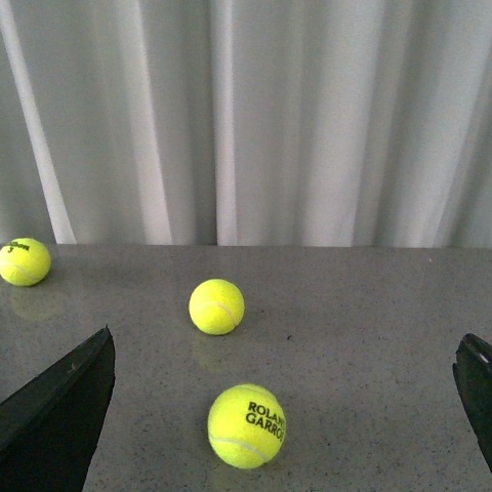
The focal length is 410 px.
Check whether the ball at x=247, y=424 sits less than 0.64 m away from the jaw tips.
Yep.
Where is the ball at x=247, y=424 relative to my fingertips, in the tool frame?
Left by 0.006 m / down by 0.219 m / forward by 0.141 m.
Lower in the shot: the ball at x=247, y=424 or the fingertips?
The ball at x=247, y=424.
